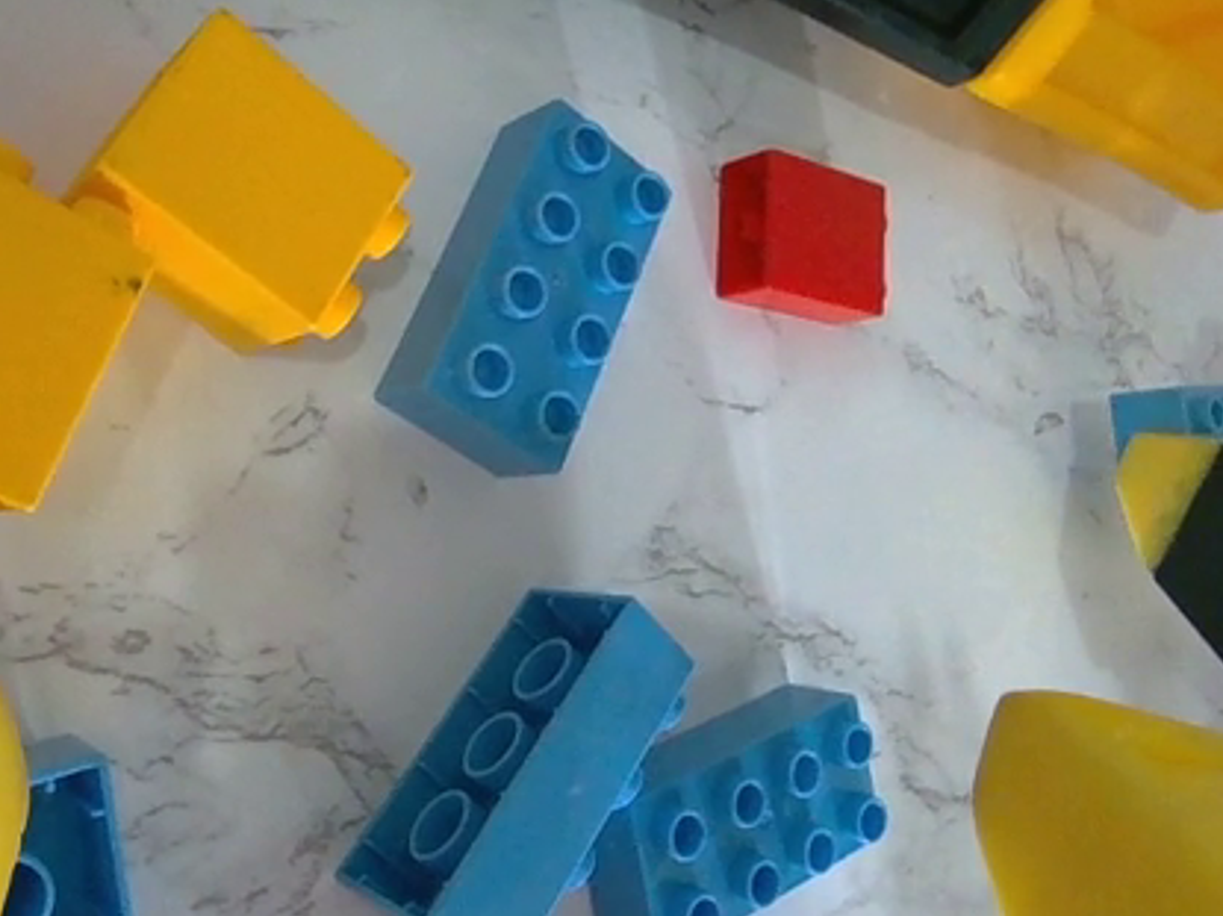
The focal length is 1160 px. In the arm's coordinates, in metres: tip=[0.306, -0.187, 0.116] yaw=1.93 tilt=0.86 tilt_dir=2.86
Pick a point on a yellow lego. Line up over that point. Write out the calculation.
Yellow lego: at (251, 187)
Going straight down, the gripper lands at: (126, 645)
Offset right in the picture: about 0.005 m
Offset up in the picture: about 0.068 m
Picture right, in the arm's axes = (cos(yaw), sin(yaw)) = (cos(1.93), sin(1.93)) = (-0.352, 0.936)
Picture up, in the arm's axes = (-sin(yaw), cos(yaw)) = (-0.936, -0.352)
Move = offset right * picture right + offset up * picture up = 0.005 * (-0.352, 0.936) + 0.068 * (-0.936, -0.352) = (-0.065, -0.019) m
Goal = tip + move = (0.306, -0.187) + (-0.065, -0.019) = (0.241, -0.206) m
Distance to move = sqrt((-0.065)^2 + (-0.019)^2) = 0.068 m
Lined up to begin with (within 0.02 m)? 0.068 >= 0.02, so no
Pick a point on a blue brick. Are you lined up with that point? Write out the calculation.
Blue brick: at (758, 796)
Going straight down, the gripper lands at: (126, 645)
Offset right in the picture: about 0.115 m
Offset up in the picture: about -0.032 m
Picture right, in the arm's axes = (cos(yaw), sin(yaw)) = (cos(1.93), sin(1.93)) = (-0.352, 0.936)
Picture up, in the arm's axes = (-sin(yaw), cos(yaw)) = (-0.936, -0.352)
Move = offset right * picture right + offset up * picture up = 0.115 * (-0.352, 0.936) + (-0.032) * (-0.936, -0.352) = (-0.011, 0.119) m
Goal = tip + move = (0.306, -0.187) + (-0.011, 0.119) = (0.295, -0.068) m
Distance to move = sqrt((-0.011)^2 + 0.119^2) = 0.120 m
Lined up (within 0.02 m)? 0.120 >= 0.02, so no
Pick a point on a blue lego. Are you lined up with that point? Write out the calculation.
Blue lego: at (502, 354)
Going straight down, the gripper lands at: (126, 645)
Offset right in the picture: about 0.053 m
Offset up in the picture: about 0.048 m
Picture right, in the arm's axes = (cos(yaw), sin(yaw)) = (cos(1.93), sin(1.93)) = (-0.352, 0.936)
Picture up, in the arm's axes = (-sin(yaw), cos(yaw)) = (-0.936, -0.352)
Move = offset right * picture right + offset up * picture up = 0.053 * (-0.352, 0.936) + 0.048 * (-0.936, -0.352) = (-0.064, 0.033) m
Goal = tip + move = (0.306, -0.187) + (-0.064, 0.033) = (0.242, -0.154) m
Distance to move = sqrt((-0.064)^2 + 0.033^2) = 0.072 m
Lined up (within 0.02 m)? 0.072 >= 0.02, so no
